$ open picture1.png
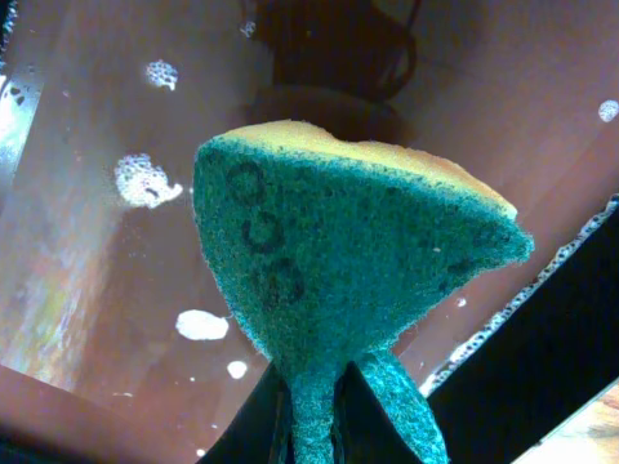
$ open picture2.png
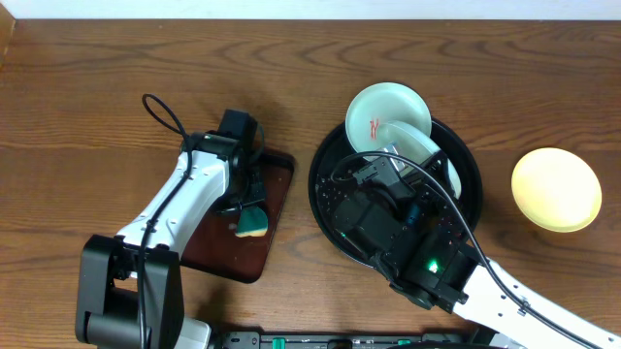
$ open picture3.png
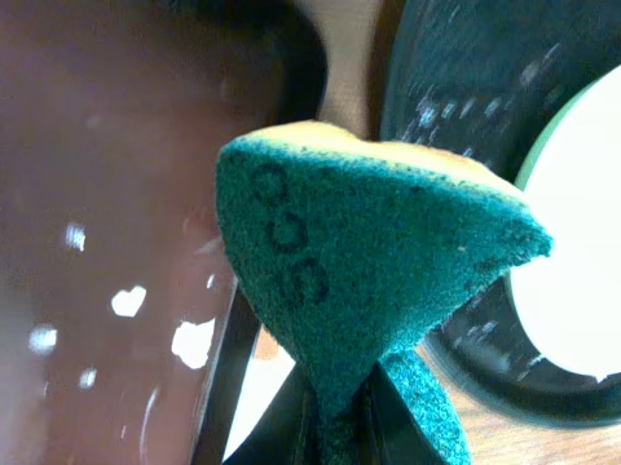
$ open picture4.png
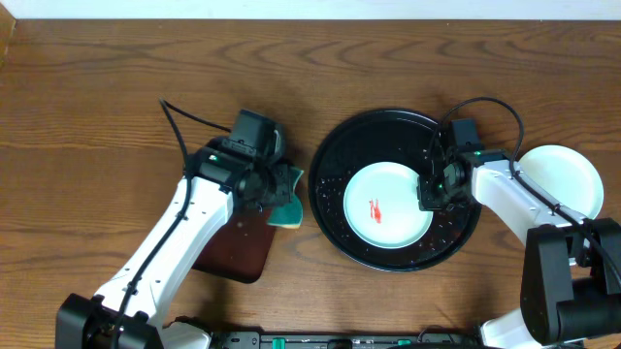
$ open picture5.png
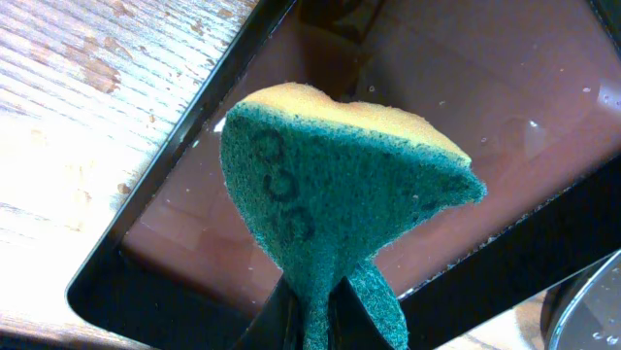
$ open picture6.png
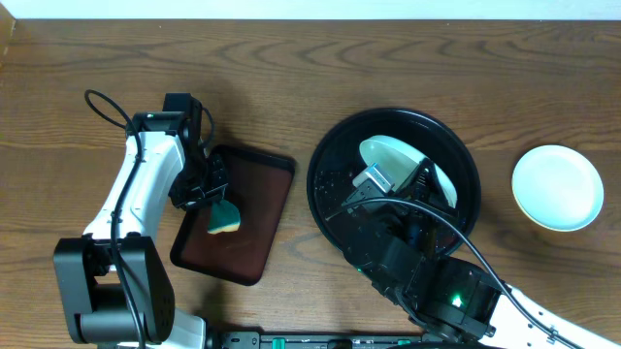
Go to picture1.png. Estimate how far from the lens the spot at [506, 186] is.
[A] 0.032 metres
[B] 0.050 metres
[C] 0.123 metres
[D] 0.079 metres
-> [C]
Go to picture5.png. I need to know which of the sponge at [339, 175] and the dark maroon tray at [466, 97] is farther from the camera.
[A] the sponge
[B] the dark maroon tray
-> [B]
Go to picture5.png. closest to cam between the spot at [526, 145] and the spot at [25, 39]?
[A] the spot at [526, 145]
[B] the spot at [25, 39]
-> [B]
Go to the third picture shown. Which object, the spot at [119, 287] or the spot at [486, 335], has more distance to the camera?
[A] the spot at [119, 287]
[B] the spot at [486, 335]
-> [B]
